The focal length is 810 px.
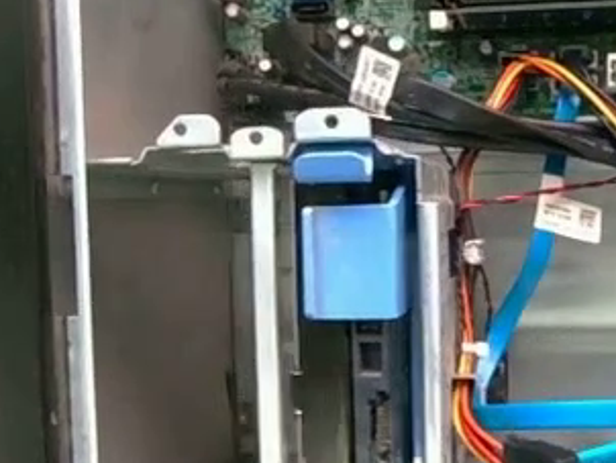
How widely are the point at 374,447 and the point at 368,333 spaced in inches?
1.08

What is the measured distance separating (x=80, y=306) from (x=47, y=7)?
67mm

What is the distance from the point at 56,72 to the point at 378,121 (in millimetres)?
108

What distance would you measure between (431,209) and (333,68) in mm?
89

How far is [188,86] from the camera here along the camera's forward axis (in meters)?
0.30

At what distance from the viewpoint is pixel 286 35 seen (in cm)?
27.2

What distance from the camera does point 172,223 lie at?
295 millimetres

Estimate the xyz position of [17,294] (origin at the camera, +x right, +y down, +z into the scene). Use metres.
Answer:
(-0.063, 0.014, 0.188)

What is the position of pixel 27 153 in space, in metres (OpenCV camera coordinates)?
(-0.060, -0.017, 0.186)

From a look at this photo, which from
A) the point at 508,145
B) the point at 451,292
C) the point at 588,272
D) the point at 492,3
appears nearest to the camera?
the point at 451,292

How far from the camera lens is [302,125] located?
7.32 inches

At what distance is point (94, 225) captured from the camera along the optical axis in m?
0.24

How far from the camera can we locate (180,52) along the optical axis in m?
0.30

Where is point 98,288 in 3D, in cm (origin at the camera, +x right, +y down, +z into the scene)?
(-6.0, 1.7, 24.5)

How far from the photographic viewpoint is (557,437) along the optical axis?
0.32 metres

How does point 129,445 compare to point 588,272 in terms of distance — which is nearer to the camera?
point 129,445

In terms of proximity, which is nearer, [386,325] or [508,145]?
[386,325]

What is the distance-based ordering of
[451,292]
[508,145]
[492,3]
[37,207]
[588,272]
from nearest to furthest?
[37,207] → [451,292] → [508,145] → [492,3] → [588,272]

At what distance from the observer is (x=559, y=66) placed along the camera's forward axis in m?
0.27

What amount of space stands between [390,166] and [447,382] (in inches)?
2.60

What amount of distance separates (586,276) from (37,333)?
22.1 cm

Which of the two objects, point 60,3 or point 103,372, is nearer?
point 60,3

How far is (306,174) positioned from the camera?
0.18 metres
